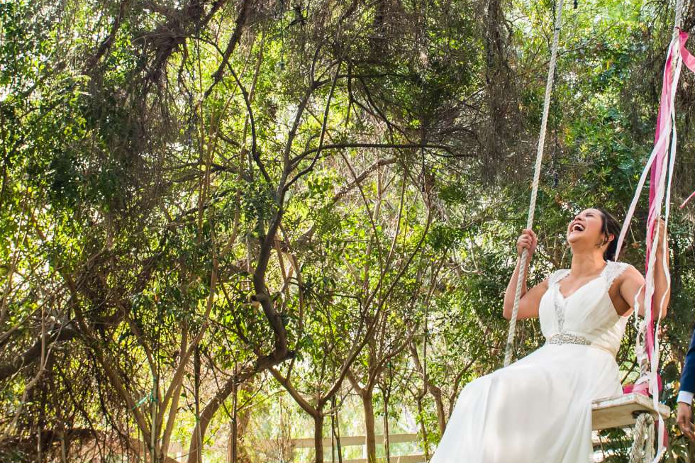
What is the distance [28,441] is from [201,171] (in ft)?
10.1

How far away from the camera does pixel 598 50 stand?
11641mm

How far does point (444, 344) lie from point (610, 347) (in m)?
8.94

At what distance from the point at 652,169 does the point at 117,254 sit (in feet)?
13.4

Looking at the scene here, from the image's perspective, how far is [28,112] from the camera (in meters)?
7.07

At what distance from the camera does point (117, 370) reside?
9.56 metres

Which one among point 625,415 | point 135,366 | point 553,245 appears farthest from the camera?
point 553,245

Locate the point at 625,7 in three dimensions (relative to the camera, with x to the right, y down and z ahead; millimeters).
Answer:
(2938, -2370, 11642)

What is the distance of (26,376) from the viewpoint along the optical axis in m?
9.63

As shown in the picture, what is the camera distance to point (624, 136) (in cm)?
1217

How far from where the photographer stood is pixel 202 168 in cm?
822

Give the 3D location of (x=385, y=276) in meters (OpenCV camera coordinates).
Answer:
(0.39, 0.44, 11.31)

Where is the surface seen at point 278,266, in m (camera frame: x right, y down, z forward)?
(-0.67, 0.33, 11.02)

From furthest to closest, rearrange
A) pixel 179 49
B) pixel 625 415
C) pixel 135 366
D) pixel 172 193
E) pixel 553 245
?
pixel 553 245, pixel 135 366, pixel 172 193, pixel 179 49, pixel 625 415

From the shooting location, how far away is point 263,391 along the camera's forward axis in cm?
1208

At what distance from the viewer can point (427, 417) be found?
1455cm

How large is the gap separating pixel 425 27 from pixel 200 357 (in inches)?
178

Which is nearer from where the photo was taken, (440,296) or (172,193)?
(172,193)

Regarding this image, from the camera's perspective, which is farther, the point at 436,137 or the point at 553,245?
the point at 553,245

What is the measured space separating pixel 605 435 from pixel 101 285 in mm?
7747

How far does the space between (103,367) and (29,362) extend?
0.60 m

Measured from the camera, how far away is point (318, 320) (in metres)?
11.1
